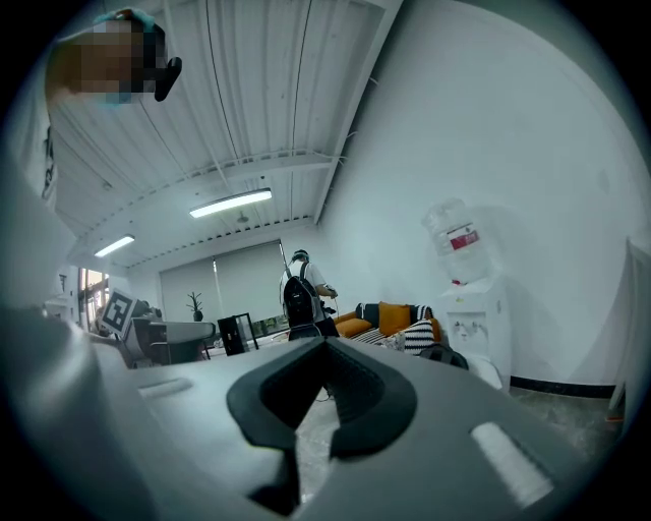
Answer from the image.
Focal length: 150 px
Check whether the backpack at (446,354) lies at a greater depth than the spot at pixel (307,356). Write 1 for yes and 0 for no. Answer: 1
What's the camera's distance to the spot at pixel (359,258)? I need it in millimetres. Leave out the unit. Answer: 2332
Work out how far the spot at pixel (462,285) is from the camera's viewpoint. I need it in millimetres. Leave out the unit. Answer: 666
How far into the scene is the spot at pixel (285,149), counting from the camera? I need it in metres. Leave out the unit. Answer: 1.710
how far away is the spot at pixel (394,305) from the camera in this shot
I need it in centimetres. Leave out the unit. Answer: 144.3
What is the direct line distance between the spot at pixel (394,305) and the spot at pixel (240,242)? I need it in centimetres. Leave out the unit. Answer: 353.5
